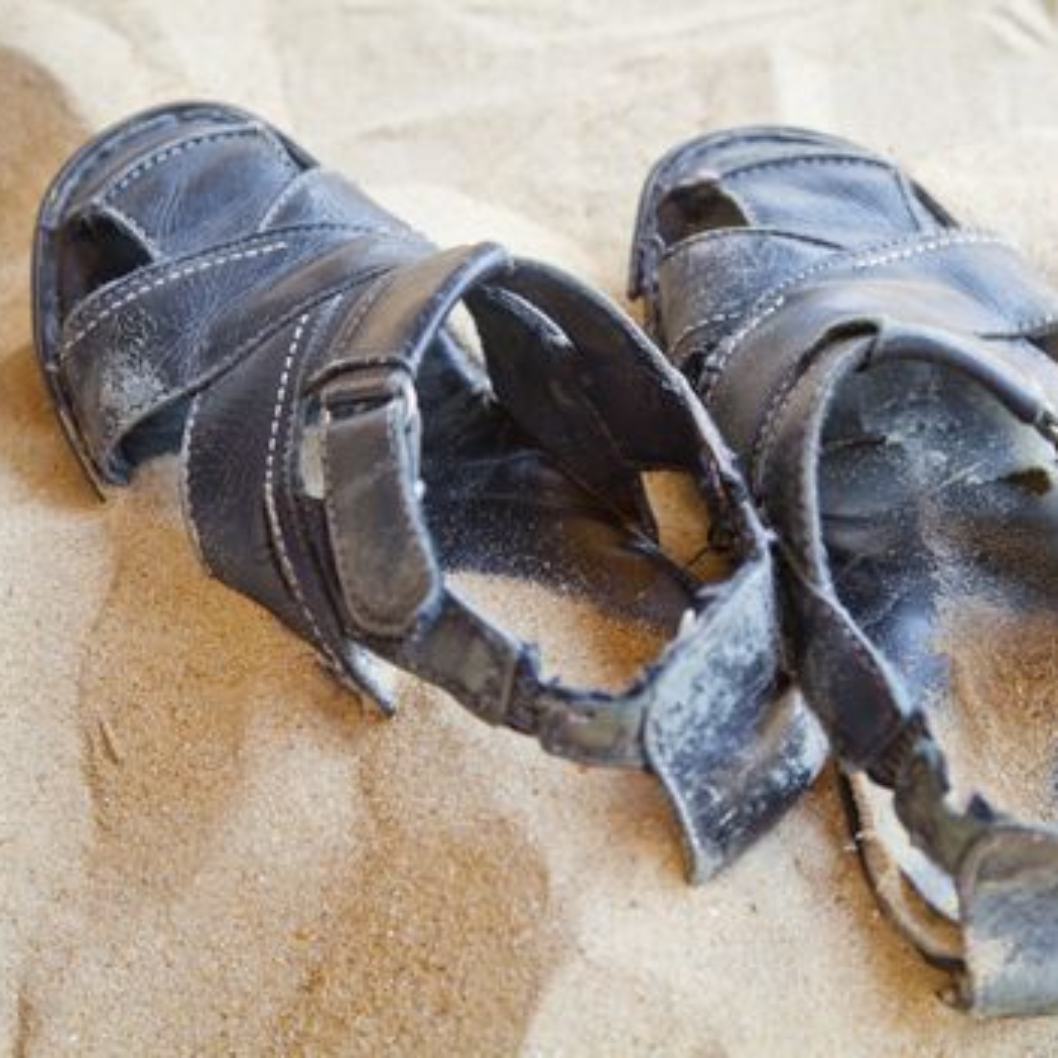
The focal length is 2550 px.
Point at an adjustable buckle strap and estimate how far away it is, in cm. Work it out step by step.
Pixel: (376, 494)
Endpoints: (361, 361), (391, 633)
Size in pixels = √((391 - 361)² + (633 - 361)²) = 274 px
Physical size ≈ 6.1 cm
Depth = focal length × physical size / size in pixels = 2550 × 6.1 / 274 = 56.8 cm
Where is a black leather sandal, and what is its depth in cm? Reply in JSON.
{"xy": [953, 557], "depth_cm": 65.1}
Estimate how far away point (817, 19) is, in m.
0.849
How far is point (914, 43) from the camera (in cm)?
84.5
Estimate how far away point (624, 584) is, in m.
0.639
